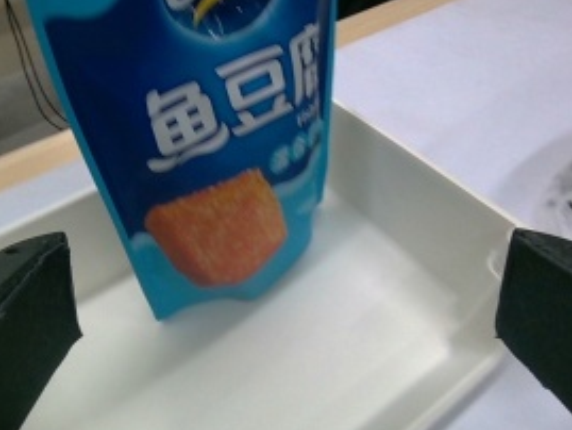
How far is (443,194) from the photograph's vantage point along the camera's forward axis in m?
0.293

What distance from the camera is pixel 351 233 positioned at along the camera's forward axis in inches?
14.09

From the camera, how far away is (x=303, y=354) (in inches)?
11.55

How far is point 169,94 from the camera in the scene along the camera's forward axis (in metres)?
0.203

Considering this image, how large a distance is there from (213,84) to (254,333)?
6.45 inches

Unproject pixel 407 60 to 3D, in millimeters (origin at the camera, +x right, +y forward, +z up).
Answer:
(133, 527, 171)

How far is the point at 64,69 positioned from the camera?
16.4 centimetres

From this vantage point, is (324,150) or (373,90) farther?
(373,90)

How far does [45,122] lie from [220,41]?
5.147 ft

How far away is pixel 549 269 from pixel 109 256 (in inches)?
11.09

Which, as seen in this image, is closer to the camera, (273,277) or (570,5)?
(273,277)

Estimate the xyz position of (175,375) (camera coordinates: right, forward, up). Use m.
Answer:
(-0.069, 0.281, -0.100)

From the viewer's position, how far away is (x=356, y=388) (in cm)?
28.0

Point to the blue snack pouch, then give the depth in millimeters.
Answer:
[215,137], 231 millimeters

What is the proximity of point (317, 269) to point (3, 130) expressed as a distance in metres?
1.569

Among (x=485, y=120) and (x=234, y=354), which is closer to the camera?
(x=234, y=354)

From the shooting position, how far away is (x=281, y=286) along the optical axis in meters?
0.326

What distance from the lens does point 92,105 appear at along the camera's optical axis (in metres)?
0.180
